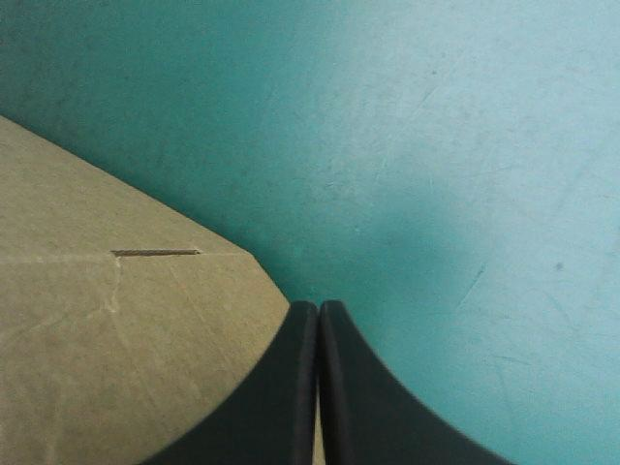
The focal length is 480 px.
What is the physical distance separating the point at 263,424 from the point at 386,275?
0.646 feet

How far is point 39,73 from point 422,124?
0.230 m

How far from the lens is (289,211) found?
26.8cm

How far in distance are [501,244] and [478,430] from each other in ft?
0.325

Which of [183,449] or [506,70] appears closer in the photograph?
[183,449]

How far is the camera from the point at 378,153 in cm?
25.7

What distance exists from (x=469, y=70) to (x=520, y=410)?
177 mm

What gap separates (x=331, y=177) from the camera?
0.861ft

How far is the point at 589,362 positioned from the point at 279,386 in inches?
8.74

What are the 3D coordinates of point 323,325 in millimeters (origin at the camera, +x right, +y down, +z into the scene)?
(3, 25, 104)

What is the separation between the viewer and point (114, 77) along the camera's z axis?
11.16 inches

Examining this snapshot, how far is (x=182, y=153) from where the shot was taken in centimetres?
27.8

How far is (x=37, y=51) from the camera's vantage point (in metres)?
0.292

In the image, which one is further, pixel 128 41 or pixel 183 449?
pixel 128 41

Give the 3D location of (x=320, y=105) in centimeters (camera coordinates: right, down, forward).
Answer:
(0.6, -5.7, 26.2)

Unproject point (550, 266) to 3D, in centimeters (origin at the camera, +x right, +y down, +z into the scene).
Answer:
(12.2, 2.9, 24.4)

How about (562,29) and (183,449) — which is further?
(562,29)

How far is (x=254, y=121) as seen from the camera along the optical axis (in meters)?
0.269

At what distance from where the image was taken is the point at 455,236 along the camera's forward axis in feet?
0.826

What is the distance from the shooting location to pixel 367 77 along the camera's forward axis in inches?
10.08

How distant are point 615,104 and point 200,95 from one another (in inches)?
8.47
